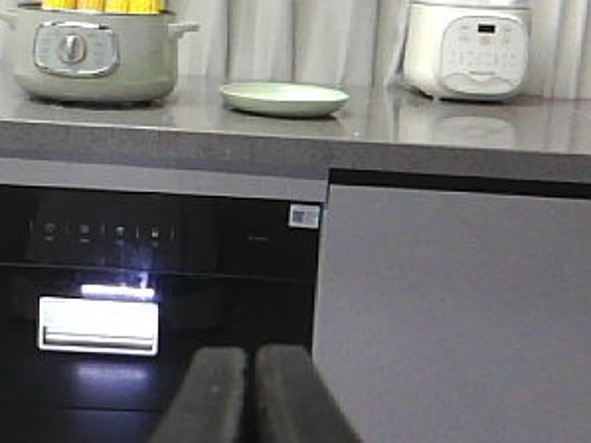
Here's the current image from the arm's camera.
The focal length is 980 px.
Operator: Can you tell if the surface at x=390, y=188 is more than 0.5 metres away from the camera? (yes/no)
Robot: yes
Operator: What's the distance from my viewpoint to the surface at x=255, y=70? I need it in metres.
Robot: 1.90
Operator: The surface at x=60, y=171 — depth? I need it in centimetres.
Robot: 128
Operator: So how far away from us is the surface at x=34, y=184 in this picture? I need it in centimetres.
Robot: 129
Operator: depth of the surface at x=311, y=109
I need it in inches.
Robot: 55
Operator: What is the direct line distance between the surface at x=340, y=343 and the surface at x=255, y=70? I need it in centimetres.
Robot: 72
